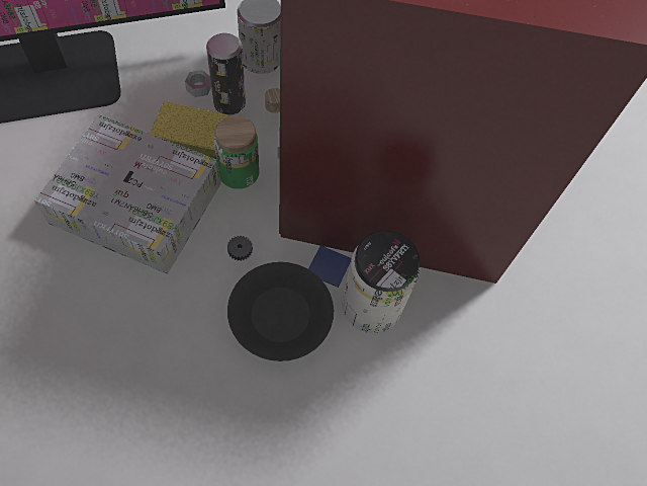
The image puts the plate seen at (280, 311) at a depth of 87.4 centimeters.
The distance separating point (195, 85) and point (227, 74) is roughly 11.0 centimeters.
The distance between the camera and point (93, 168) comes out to 89.3 centimeters.
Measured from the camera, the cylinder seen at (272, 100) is 102.5 centimeters away.
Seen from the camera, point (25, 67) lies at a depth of 104.6 centimeters.
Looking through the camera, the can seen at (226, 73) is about 94.6 centimeters away.
